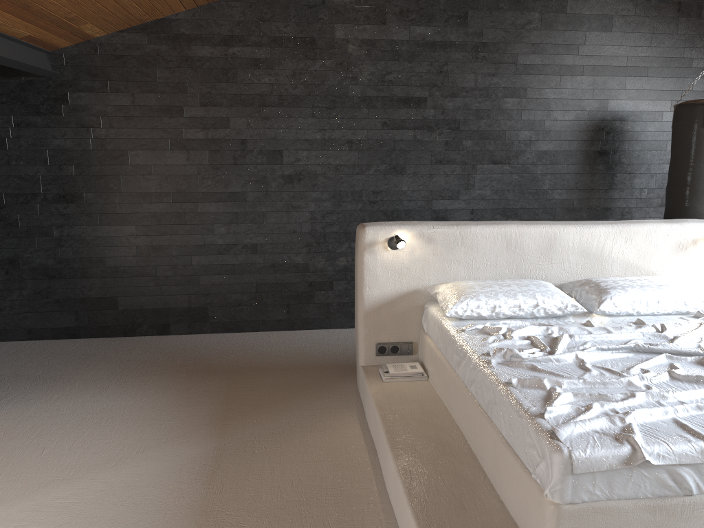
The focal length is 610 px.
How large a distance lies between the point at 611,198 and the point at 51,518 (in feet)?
16.2

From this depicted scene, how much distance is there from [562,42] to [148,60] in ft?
11.2

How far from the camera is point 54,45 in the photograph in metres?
4.51

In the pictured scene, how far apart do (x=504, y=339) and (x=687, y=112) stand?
285 cm

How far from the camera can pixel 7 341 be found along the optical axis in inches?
198

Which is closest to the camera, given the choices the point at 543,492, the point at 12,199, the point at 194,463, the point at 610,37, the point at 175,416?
the point at 543,492

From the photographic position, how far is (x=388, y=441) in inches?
116

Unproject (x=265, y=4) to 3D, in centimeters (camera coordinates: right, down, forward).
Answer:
(-68, -203, 480)

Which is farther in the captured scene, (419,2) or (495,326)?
(419,2)

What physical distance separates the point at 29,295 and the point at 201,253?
4.67 feet

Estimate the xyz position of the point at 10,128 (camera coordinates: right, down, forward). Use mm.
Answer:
(-2643, -1036, 4720)

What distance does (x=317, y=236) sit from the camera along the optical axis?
5.22 meters

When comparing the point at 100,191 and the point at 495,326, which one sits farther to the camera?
the point at 100,191

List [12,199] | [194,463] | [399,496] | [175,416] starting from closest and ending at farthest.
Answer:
[399,496] → [194,463] → [175,416] → [12,199]

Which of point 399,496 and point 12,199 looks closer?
point 399,496

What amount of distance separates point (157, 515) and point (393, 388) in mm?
1456

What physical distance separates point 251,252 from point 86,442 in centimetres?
219

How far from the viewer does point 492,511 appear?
240 cm

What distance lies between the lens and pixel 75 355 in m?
4.72

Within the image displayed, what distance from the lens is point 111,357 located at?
15.3 ft

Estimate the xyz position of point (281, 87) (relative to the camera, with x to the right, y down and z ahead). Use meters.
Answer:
(-0.57, -1.42, 4.94)

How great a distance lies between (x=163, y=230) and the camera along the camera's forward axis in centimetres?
503

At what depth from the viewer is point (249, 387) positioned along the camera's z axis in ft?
13.5
